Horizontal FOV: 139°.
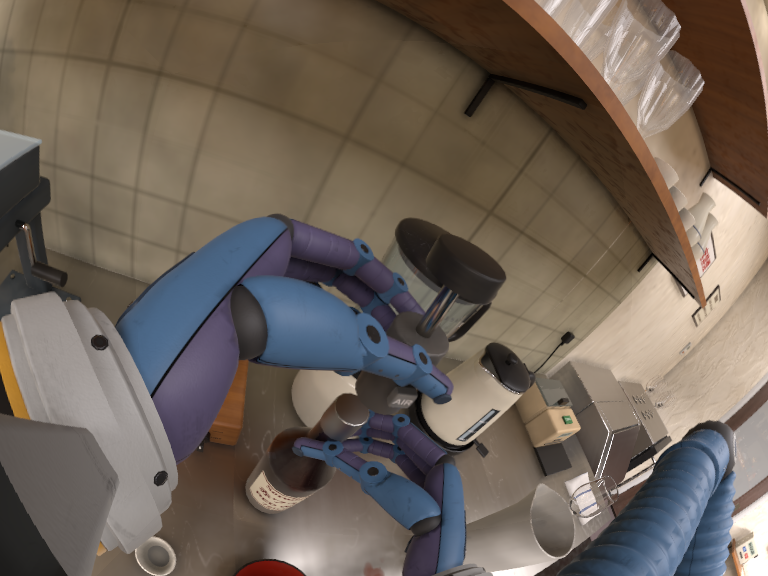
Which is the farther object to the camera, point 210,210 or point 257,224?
point 210,210

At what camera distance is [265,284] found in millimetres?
87

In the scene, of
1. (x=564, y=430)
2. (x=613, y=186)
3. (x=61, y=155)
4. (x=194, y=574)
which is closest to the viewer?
(x=194, y=574)

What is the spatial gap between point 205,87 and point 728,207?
1.639 m

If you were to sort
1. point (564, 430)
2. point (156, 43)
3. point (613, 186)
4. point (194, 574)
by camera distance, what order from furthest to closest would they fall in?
point (564, 430)
point (613, 186)
point (156, 43)
point (194, 574)

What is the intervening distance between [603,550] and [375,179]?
0.528 m

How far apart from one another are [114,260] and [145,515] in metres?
0.653

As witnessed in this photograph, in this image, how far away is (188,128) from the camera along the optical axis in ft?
1.176

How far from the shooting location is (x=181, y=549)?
0.806 ft

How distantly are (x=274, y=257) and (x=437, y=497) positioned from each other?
0.189 meters

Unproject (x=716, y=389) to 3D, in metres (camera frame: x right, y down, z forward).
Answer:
(2.649, 0.809, 1.402)

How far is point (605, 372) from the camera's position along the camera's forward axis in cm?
119.8

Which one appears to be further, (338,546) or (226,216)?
(226,216)

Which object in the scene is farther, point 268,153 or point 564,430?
point 564,430

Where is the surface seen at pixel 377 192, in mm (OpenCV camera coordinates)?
(-11, -154, 494)

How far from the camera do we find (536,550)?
288 millimetres

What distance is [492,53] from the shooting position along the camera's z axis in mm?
283

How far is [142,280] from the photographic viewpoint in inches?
19.98

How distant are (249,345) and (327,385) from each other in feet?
1.273

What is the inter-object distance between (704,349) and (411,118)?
2.955 meters

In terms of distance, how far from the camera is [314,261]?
0.505 feet

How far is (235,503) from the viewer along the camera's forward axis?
33.8 centimetres

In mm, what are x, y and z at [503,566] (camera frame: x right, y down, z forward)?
(184, 429, 327)
